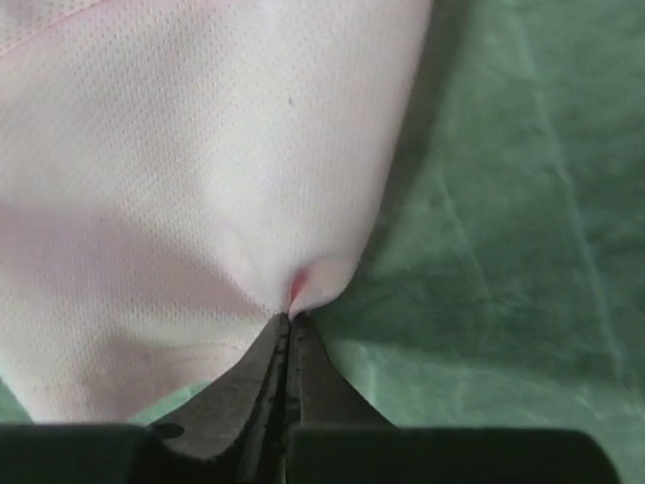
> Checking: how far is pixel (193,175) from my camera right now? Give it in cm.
12.6
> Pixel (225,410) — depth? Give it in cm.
8.3
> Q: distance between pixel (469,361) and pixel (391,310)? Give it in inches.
0.9
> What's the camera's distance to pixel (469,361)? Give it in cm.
14.0
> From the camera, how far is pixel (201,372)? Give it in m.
0.158
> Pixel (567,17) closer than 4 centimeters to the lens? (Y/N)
N.
